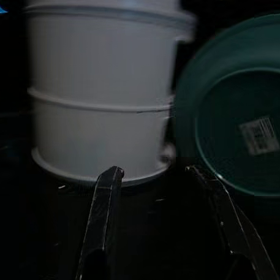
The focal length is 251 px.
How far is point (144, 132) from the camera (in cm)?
31.6
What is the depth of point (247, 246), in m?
0.07
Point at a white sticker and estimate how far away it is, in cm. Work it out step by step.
Location: (260, 135)
Endpoints: (253, 120), (265, 153)
Size in the image = sqrt((265 - 253)^2 + (153 - 120)^2) = 35 px
Real size: about 3.6 cm
Distance from the camera = focal length * real size / size in the image = 251 * 3.6 / 35 = 25.8 cm
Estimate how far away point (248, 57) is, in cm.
25.3
